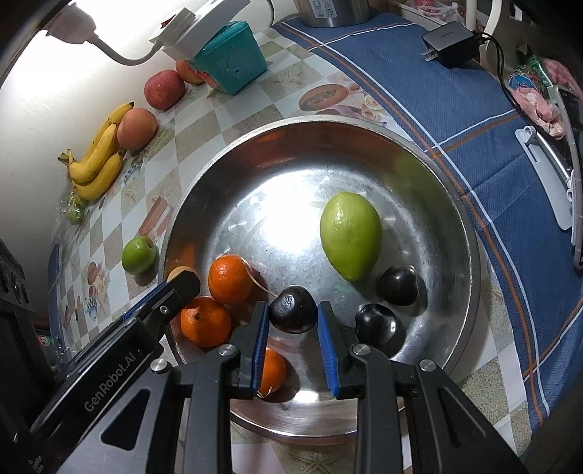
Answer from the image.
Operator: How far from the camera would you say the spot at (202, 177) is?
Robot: Somewhere near 17.1 cm.
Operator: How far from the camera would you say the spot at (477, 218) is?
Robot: Somewhere near 12.5 cm.
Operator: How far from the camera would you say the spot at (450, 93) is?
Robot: Somewhere near 14.3 cm.
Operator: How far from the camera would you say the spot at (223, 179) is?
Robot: Somewhere near 17.9 cm.
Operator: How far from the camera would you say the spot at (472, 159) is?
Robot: Somewhere near 13.1 cm.
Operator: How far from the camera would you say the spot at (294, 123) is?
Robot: Somewhere near 15.0 cm.
